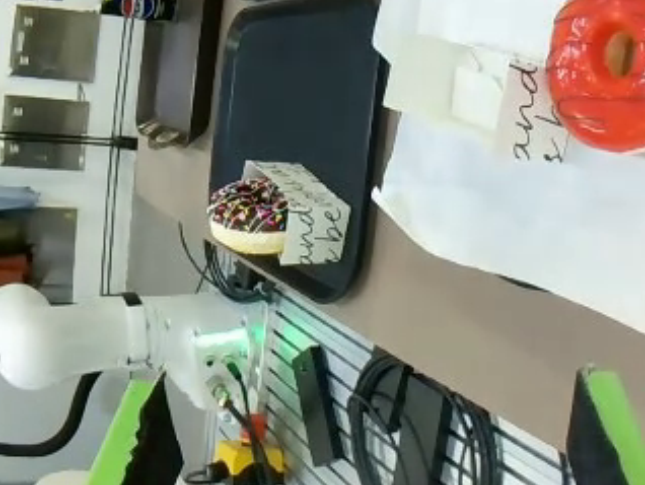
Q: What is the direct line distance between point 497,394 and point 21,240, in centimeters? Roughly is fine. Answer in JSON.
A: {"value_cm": 388}
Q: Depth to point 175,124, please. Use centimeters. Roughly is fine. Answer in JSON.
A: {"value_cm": 102}
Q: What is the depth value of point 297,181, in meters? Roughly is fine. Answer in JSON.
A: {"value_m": 0.63}
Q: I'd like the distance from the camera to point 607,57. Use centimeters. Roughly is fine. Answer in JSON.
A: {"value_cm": 32}
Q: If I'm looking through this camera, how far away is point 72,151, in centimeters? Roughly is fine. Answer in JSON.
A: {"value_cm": 390}
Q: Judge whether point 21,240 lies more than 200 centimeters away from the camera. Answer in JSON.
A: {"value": true}
